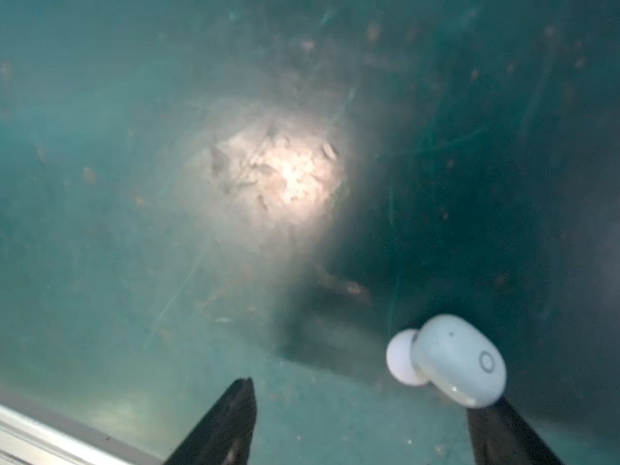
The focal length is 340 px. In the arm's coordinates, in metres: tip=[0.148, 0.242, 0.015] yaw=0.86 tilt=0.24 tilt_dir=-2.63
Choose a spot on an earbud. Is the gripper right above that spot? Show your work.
Earbud: at (449, 362)
Spot straight below the gripper: (379, 379)
Gap right in the image ≈ 0.018 m
Gap up in the image ≈ 0.021 m
Image right, in the arm's axes = (cos(yaw), sin(yaw)) = (cos(0.86), sin(0.86)) = (0.652, 0.758)
Image up, in the arm's axes = (-sin(yaw), cos(yaw)) = (-0.758, 0.652)
Move = gap right · image right + gap up · image up = 0.018 · (0.652, 0.758) + 0.021 · (-0.758, 0.652) = (-0.004, 0.027) m
Target = tip + move = (0.148, 0.242) + (-0.004, 0.027) = (0.144, 0.269) m
Distance to move = √((-0.004)² + 0.027²) = 0.027 m
Lined up (within 0.02 m)? 0.027 ≥ 0.02, so no
